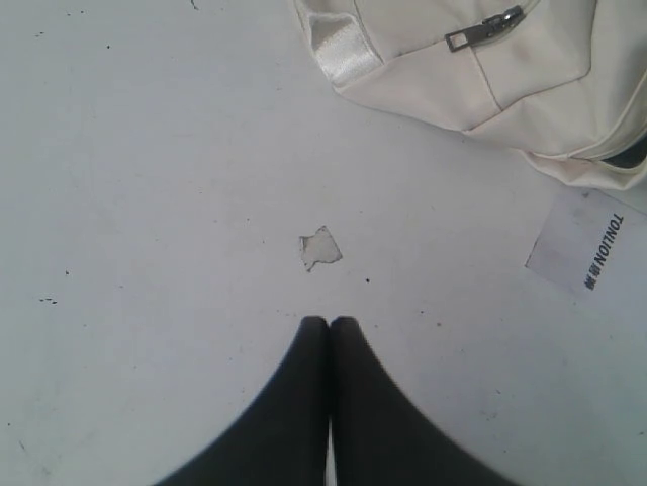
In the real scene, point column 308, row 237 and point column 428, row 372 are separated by 9.4 centimeters, point to point.
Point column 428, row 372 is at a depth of 24.5 centimeters.
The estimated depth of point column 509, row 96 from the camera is 26.5 centimeters.
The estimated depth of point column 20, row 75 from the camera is 32.9 centimeters.
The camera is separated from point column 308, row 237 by 27.9 centimeters.
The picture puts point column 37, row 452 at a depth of 22.7 centimeters.
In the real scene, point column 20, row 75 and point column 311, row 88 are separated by 19.1 centimeters, point to point.
